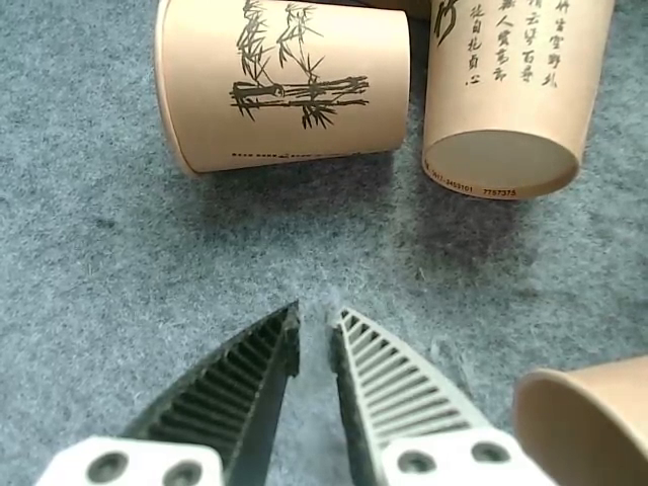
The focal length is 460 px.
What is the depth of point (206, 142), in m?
0.168
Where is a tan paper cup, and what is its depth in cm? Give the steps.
Position in the image: (266, 81)
Endpoints: (157, 86), (408, 86)
Span in the image = 408 - 157 = 251 px
Real span ≈ 8.7 cm
Depth = focal length × real span / span in the image = 460 × 8.7 / 251 = 15.9 cm
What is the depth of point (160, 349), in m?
0.186
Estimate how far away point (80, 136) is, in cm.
23.7
